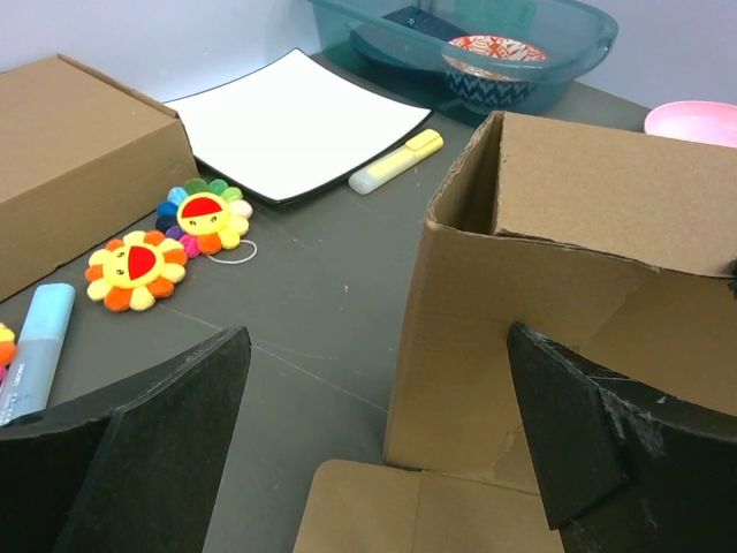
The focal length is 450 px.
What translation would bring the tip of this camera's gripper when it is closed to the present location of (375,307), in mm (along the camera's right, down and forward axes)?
(0, 2, 173)

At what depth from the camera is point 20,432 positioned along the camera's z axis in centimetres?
6.1

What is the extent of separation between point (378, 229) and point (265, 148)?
14.1 centimetres

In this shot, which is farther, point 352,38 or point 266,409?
point 352,38

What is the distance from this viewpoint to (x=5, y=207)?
0.286 meters

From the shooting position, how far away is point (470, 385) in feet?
0.557

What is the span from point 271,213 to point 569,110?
0.389m

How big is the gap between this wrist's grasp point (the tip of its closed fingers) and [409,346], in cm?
1.6

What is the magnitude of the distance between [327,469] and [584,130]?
20.3cm

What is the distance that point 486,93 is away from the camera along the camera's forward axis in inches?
18.37

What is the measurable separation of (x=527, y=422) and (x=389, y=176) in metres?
0.321

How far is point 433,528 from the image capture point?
225 mm

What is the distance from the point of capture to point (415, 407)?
190 mm

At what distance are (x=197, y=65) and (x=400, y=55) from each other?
0.810 feet

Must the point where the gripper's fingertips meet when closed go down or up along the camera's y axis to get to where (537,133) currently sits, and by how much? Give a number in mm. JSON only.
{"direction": "up", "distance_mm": 66}

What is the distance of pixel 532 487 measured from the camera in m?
0.241

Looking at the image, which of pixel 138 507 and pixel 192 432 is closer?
pixel 138 507

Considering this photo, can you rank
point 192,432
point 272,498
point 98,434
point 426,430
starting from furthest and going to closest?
point 272,498 → point 426,430 → point 192,432 → point 98,434

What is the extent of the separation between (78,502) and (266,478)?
0.189 metres

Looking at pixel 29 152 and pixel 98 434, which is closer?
pixel 98 434

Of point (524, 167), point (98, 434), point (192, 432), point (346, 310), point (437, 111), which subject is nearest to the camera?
point (98, 434)

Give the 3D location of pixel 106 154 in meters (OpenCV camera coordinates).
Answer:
(-0.196, -0.089, 0.325)

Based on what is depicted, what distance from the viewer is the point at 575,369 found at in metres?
0.102

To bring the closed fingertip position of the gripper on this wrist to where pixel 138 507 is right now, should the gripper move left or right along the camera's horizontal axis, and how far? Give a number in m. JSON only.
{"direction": "left", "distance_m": 0.045}

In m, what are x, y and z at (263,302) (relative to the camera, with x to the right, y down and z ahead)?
(-0.079, 0.018, 0.319)

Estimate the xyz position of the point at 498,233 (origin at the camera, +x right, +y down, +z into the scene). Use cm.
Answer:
(3.2, -1.2, 11.8)

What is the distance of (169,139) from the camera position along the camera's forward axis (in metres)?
0.362
